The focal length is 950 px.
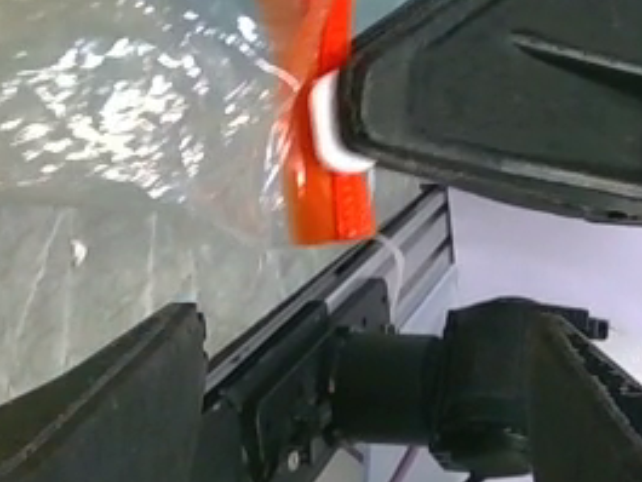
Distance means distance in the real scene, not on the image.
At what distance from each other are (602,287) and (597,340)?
318 mm

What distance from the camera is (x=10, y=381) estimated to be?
319mm

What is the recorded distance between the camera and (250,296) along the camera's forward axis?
1.563ft

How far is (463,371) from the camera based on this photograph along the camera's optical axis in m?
0.482

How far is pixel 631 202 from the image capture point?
162 millimetres

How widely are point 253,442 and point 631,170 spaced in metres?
0.317

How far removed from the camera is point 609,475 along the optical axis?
0.290 feet

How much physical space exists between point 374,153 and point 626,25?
0.197 feet

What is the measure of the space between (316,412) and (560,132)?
369 millimetres

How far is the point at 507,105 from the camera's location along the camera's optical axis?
155 millimetres

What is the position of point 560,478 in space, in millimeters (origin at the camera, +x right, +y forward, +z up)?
(30, 116, -29)

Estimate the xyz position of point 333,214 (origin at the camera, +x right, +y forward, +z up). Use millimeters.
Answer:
(2, 146, 4)

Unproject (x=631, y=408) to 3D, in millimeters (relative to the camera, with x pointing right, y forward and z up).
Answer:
(33, 100, -18)

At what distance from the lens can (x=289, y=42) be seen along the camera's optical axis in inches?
5.46

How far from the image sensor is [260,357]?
476 mm

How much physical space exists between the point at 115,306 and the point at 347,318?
0.708 feet

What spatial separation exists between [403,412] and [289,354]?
6.8cm

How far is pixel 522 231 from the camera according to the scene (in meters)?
0.794
